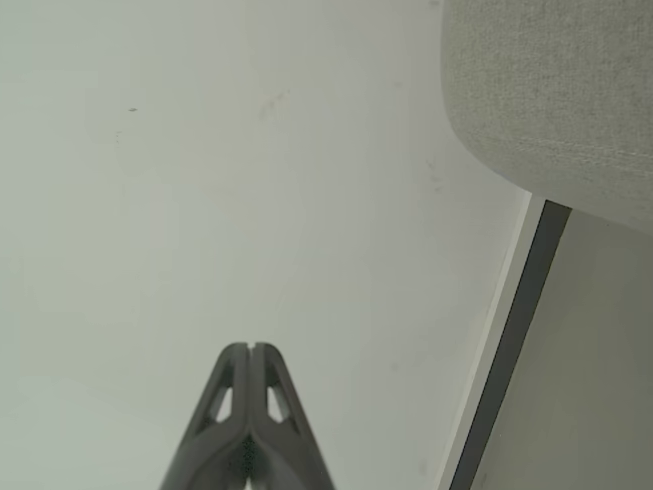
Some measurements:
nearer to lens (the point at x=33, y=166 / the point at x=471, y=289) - The point at x=33, y=166
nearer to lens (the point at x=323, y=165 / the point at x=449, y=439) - The point at x=323, y=165
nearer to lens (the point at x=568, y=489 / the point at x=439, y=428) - The point at x=568, y=489
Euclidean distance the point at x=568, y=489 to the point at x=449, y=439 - 7.4 in
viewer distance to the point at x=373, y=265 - 27.2 in
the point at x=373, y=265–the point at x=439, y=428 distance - 12.2 in
